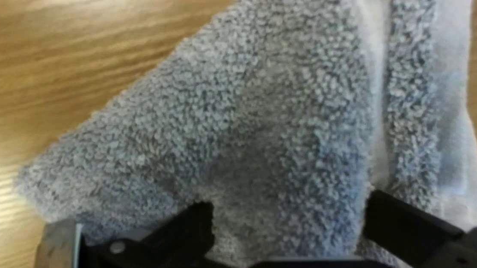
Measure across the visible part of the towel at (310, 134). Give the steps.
Physical size ≈ 17.0 cm
Opposite edges: (63, 134), (474, 134)
Apparent size = 474 - 63 = 411 px
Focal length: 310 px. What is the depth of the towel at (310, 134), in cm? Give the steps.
Depth = focal length * physical size / apparent size = 310 * 17.0 / 411 = 12.8 cm
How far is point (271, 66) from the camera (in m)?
0.12
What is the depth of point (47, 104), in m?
0.12
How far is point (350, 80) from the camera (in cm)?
11.6
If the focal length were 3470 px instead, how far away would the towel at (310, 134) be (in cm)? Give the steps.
Depth = focal length * physical size / apparent size = 3470 * 17.0 / 411 = 143.5 cm
